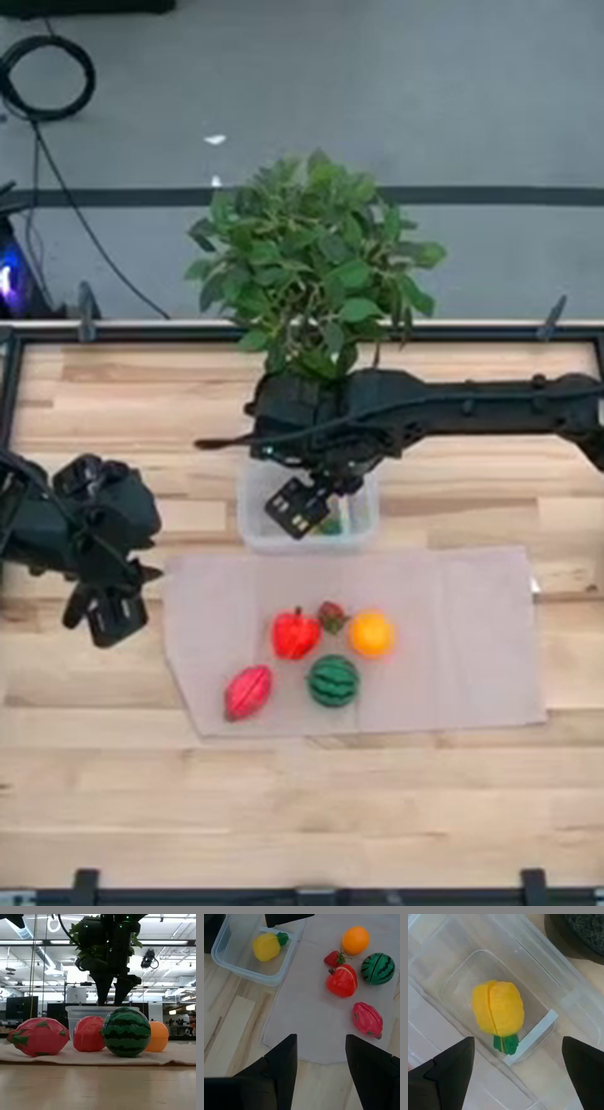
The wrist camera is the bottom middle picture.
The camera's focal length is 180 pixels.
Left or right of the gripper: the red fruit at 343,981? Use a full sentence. To bring the tool in line with the red fruit at 343,981, nudge it right.
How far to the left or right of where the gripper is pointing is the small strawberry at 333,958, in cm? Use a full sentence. Measured left/right from the fingertips, the small strawberry at 333,958 sits 4.4cm to the right.
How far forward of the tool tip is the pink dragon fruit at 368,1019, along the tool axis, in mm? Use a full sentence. Moving straight along its axis, the tool tip reaches the level of the pink dragon fruit at 368,1019 after 200mm.
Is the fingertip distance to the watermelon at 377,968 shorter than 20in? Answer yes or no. Yes
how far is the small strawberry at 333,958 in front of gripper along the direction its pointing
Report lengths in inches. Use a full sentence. The approach depth from the fingertips to the small strawberry at 333,958 is about 10.8in.
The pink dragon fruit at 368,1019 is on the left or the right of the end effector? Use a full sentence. With the gripper as reference, the pink dragon fruit at 368,1019 sits to the right.
